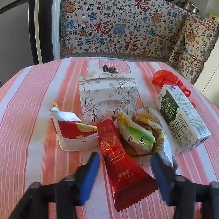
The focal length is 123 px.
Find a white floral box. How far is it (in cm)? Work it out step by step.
Location: (107, 97)
Edge pixels: (80, 99), (137, 94)
Size in pixels = √((137 - 80)² + (99 - 94)²) = 57 px
True size ≈ 8.0 cm
Distance from the camera = focal length × true size / size in pixels = 123 × 8.0 / 57 = 17.3 cm
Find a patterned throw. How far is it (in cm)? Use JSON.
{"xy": [123, 26], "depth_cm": 68.8}
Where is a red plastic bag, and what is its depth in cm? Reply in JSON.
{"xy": [165, 78], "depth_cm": 27.2}
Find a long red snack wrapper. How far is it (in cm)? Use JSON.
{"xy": [127, 182], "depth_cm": 10.2}
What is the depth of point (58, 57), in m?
0.727
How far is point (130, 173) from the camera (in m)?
0.107
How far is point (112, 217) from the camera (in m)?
0.114
